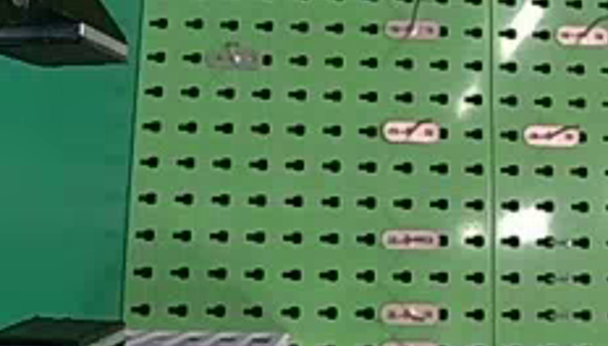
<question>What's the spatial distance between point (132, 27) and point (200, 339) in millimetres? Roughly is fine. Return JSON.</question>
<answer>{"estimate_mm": 424}</answer>
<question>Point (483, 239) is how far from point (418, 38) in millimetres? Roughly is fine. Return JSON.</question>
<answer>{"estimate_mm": 301}</answer>
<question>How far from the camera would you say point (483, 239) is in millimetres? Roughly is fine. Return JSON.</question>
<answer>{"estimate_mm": 755}</answer>
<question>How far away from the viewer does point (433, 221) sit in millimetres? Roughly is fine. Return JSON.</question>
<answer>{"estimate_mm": 764}</answer>
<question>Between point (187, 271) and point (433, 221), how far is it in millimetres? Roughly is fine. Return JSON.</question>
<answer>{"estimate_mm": 347}</answer>
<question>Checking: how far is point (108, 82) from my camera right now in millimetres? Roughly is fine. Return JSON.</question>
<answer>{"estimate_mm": 729}</answer>
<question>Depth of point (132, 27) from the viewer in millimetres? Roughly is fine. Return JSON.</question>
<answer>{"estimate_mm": 797}</answer>
